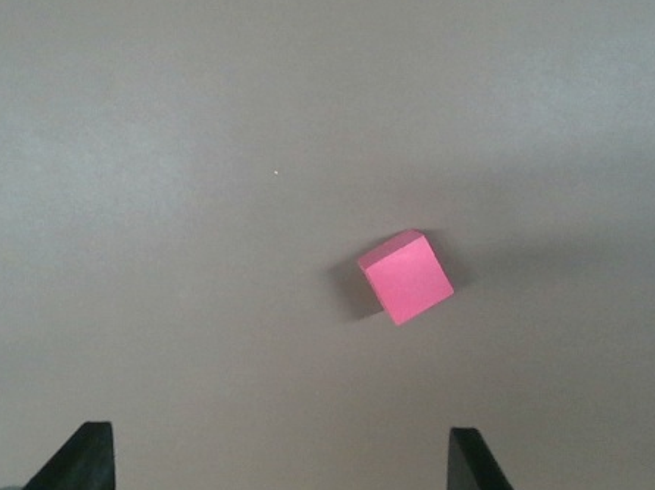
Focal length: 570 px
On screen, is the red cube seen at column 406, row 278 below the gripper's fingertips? no
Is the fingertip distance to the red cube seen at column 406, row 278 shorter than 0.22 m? no
